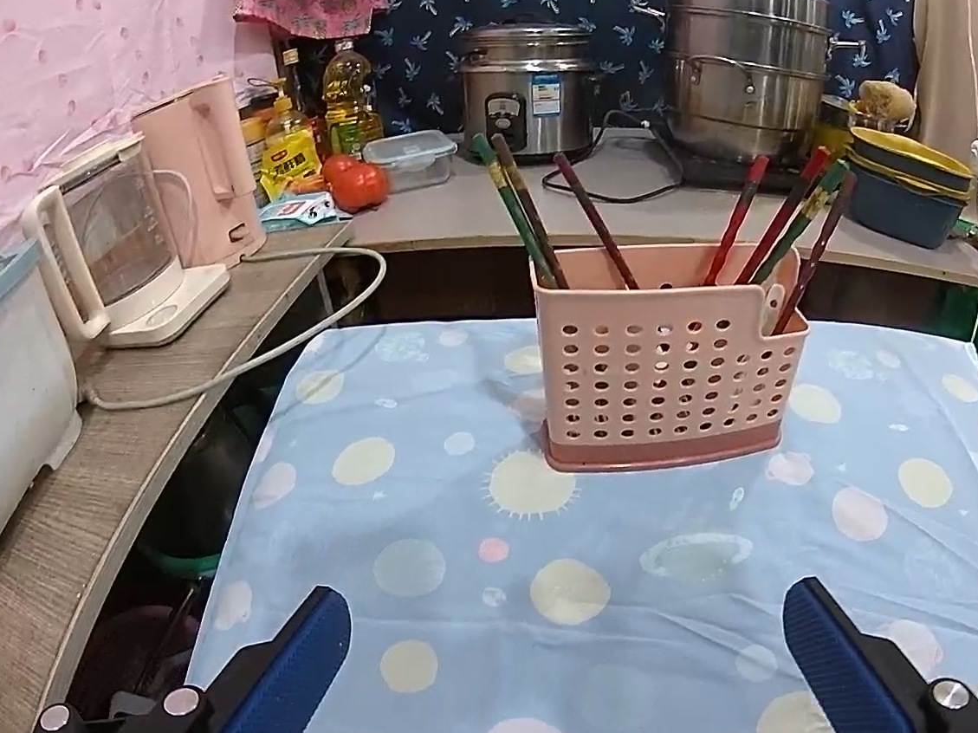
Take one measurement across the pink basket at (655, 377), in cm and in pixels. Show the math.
Physical span ≈ 15.8 cm
Opposite edges: (668, 244), (679, 464)
Span in pixels = √((679 - 668)² + (464 - 244)²) = 220 px
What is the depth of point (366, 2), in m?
0.774
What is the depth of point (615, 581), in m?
0.318
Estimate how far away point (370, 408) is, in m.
0.446
